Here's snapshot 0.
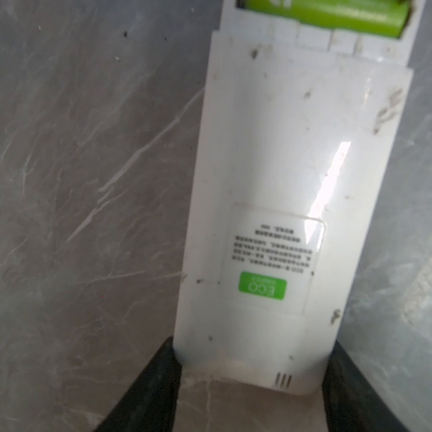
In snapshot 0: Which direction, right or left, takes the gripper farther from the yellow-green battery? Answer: left
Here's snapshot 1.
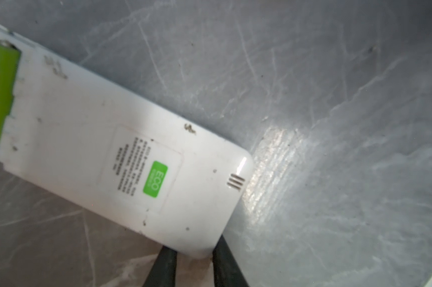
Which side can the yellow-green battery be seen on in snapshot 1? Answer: left
